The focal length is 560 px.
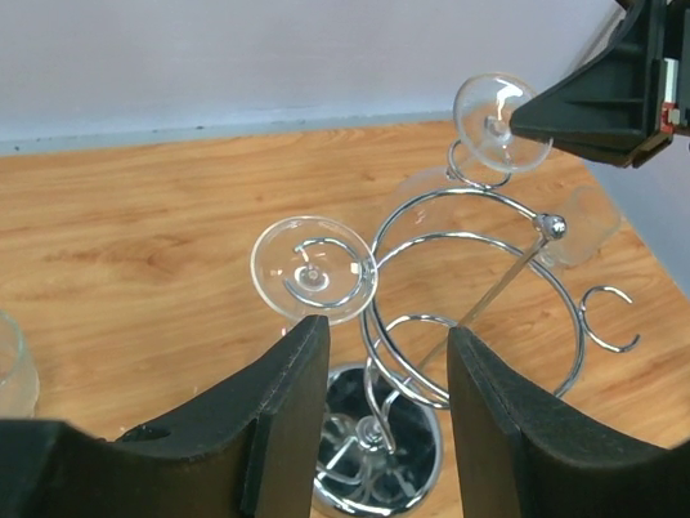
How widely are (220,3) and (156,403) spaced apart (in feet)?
1.278

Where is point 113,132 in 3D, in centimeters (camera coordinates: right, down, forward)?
(-25.5, -14.1, 63.6)

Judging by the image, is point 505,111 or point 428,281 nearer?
point 505,111

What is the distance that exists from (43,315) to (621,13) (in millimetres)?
859

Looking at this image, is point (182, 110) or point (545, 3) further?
point (545, 3)

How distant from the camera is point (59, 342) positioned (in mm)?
483

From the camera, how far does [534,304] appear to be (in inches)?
26.17

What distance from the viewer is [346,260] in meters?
0.313

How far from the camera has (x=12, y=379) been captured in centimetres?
39.0

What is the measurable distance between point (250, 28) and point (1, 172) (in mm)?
285

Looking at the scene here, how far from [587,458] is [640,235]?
0.936 m

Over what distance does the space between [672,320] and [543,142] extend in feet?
1.691

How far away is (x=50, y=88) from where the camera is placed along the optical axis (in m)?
0.568

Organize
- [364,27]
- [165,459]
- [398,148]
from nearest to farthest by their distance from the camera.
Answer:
[165,459] → [364,27] → [398,148]

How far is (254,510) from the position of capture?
0.229ft

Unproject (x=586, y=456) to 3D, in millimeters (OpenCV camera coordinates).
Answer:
(28, 23, 63)

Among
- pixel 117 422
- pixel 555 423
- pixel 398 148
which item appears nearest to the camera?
pixel 555 423

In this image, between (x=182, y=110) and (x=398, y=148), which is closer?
(x=182, y=110)

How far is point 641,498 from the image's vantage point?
0.040 metres

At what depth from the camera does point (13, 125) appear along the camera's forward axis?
58.4cm

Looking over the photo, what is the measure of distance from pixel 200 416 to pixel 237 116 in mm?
655

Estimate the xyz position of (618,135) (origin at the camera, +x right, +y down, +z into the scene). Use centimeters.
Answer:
(16.7, -7.5, 32.7)

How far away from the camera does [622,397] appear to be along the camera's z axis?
2.035 feet
